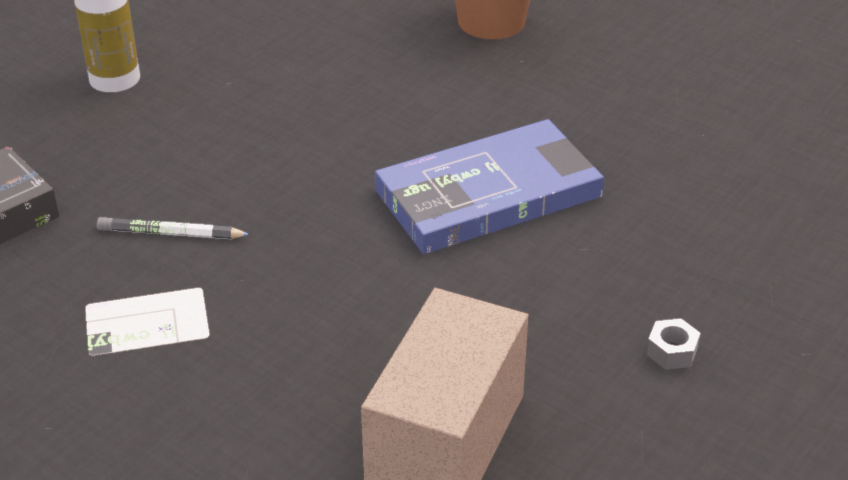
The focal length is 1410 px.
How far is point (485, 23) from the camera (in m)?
1.312
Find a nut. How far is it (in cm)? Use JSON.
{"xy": [670, 352], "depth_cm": 98.7}
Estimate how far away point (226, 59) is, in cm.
130.0
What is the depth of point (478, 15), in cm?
130.8
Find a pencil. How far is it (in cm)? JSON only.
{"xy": [168, 228], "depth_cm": 110.4}
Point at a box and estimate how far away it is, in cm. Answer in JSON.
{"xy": [487, 185], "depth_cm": 112.3}
